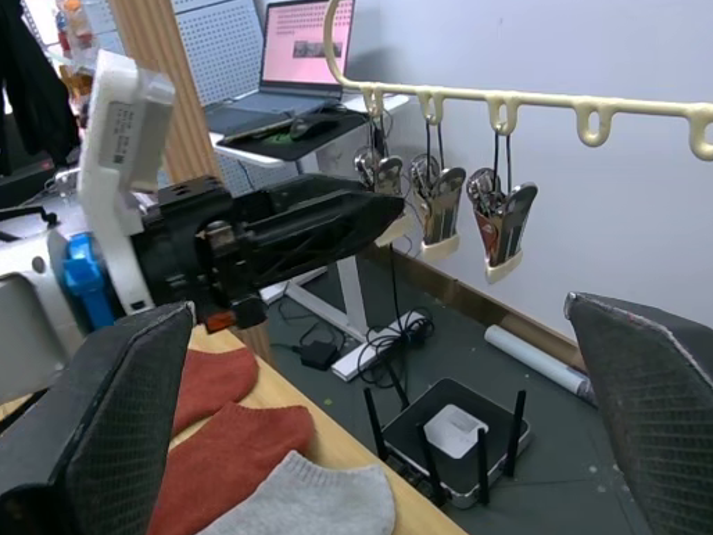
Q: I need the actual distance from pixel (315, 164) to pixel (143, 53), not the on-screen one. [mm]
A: 703 mm
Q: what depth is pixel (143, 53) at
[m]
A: 0.439 m
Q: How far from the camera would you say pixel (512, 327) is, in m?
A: 1.462 m
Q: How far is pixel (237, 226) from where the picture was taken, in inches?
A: 8.2 in
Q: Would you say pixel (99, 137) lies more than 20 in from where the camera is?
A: Nope
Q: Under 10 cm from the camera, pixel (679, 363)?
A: Yep
